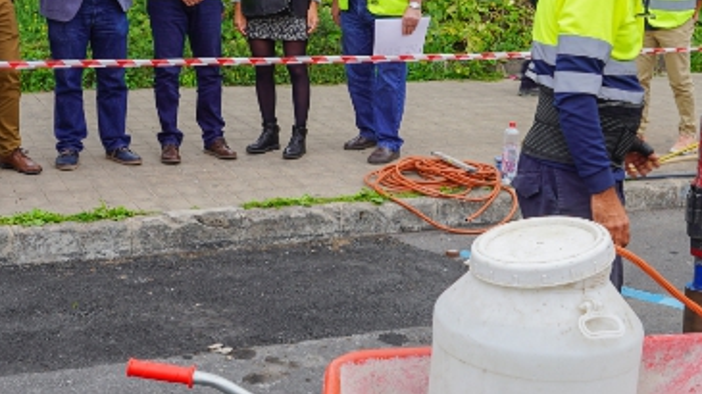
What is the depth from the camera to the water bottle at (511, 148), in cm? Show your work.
Opposite edges: (514, 121), (505, 184)
Real size parallel to the image plane ≈ 38.3 cm
Size in pixels = √((514 − 505)² + (184 − 121)²) = 64 px
Focal length ≈ 1220 px
Depth = focal length × real size / size in pixels = 1220 × 38.3 / 64 = 730.1 cm
